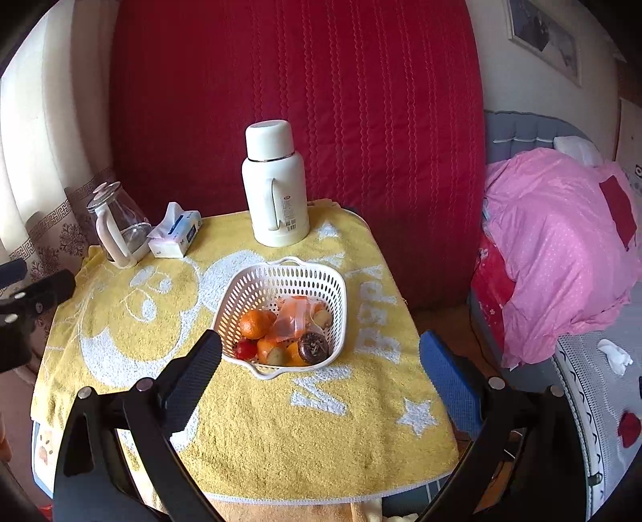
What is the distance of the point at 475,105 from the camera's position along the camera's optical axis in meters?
0.764

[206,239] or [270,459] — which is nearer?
[270,459]

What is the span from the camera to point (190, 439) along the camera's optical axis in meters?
0.227

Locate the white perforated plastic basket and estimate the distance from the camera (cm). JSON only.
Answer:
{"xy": [257, 286], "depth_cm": 37.9}

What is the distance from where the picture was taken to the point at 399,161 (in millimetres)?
896

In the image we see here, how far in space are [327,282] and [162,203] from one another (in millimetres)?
983

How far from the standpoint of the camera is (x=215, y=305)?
1.305ft

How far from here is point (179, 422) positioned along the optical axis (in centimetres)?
6.5

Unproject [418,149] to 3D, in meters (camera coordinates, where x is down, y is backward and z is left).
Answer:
(-0.466, -0.872, -0.408)

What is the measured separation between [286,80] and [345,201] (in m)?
0.552

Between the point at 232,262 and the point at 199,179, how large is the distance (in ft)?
2.137

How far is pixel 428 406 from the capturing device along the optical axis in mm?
260

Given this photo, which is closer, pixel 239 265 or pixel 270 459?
pixel 270 459

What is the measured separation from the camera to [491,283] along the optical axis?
97.6 cm

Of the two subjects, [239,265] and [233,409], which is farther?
[239,265]

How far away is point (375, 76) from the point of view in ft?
2.445

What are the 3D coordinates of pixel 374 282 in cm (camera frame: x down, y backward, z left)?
(3.4, -43.1, -10.0)

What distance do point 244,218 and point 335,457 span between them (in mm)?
537
